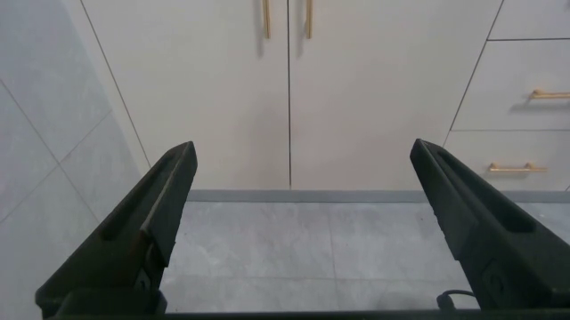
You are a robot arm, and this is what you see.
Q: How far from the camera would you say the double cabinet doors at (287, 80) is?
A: 69 centimetres
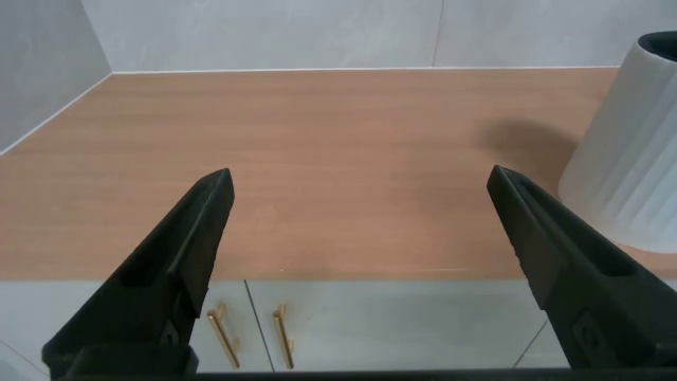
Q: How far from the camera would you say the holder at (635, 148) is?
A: 36 centimetres
